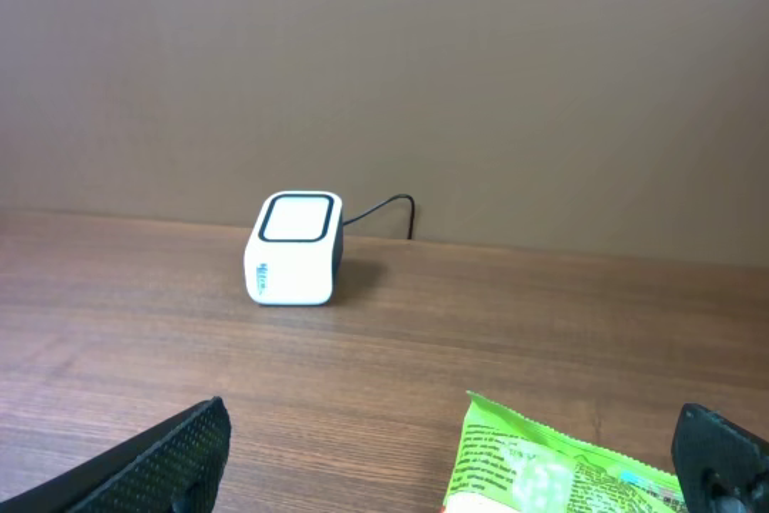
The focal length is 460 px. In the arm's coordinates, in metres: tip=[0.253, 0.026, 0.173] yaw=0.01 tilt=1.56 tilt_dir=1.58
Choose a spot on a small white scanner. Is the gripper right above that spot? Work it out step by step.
Small white scanner: at (292, 254)
Going straight down, the gripper lands: below the picture
Offset right in the picture: about -0.157 m
Offset up in the picture: about 0.349 m
Picture right, in the arm's axes = (cos(yaw), sin(yaw)) = (cos(0.01), sin(0.01)) = (1.000, 0.010)
Picture up, in the arm's axes = (-sin(yaw), cos(yaw)) = (-0.010, 1.000)
Move = offset right * picture right + offset up * picture up = -0.157 * (1.000, 0.010) + 0.349 * (-0.010, 1.000) = (-0.160, 0.347) m
Goal = tip + move = (0.253, 0.026) + (-0.160, 0.347) = (0.093, 0.373) m
Distance to move = sqrt((-0.160)^2 + 0.347^2) = 0.382 m
Lined up (within 0.02 m)? 0.382 >= 0.02, so no
